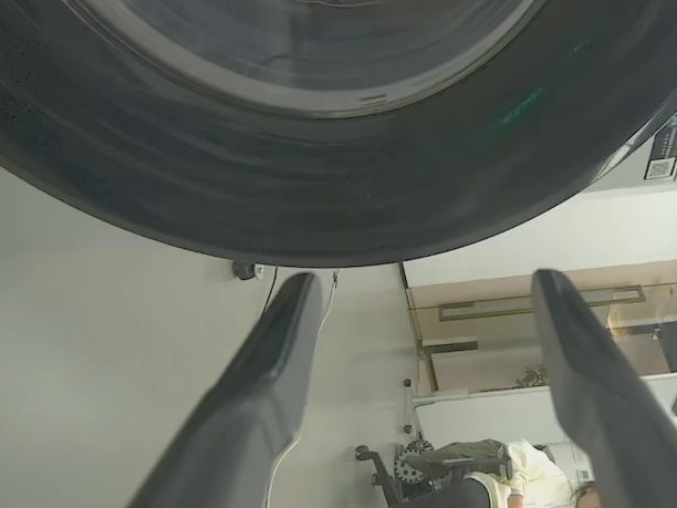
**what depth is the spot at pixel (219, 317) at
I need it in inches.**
About 45.9 inches

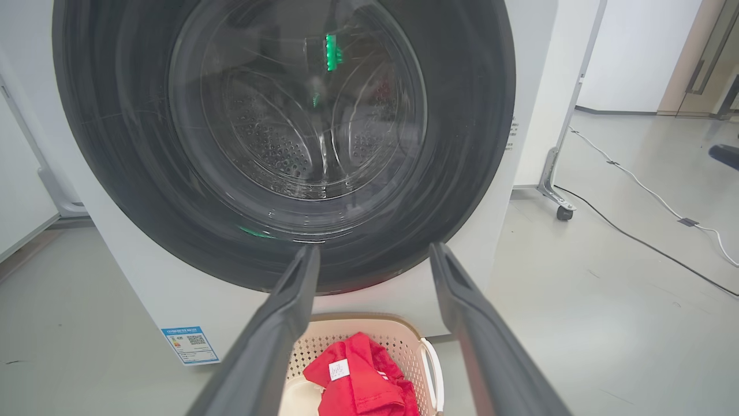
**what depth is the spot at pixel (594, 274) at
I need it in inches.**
About 31.2 inches

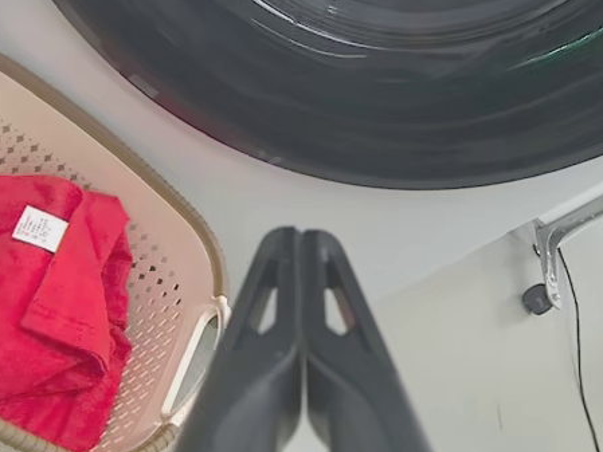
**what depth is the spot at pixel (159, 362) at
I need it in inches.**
About 18.9 inches

